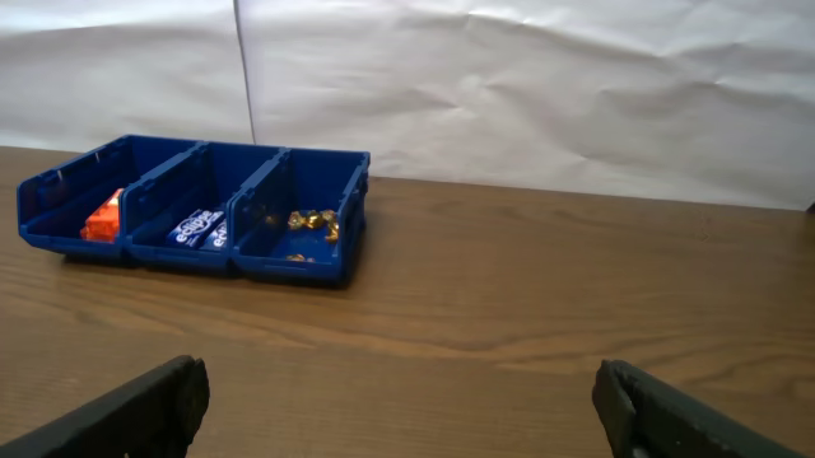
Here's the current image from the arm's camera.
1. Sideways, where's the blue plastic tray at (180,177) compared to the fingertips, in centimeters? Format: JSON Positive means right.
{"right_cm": -24.1}
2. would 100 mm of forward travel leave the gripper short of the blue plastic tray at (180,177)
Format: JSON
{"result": true}
